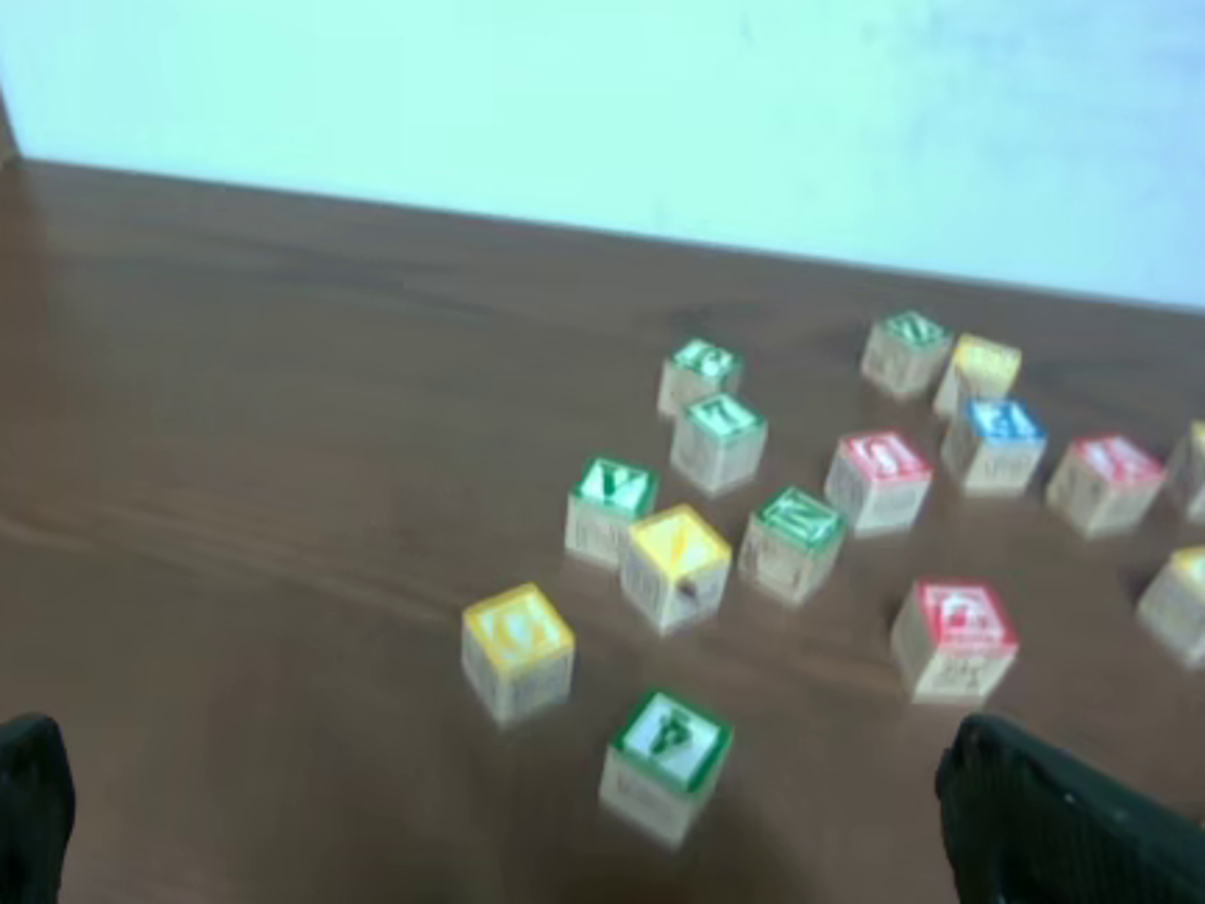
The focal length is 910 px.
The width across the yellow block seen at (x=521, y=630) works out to 29 millimetres.
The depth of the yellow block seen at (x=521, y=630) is 313 millimetres.
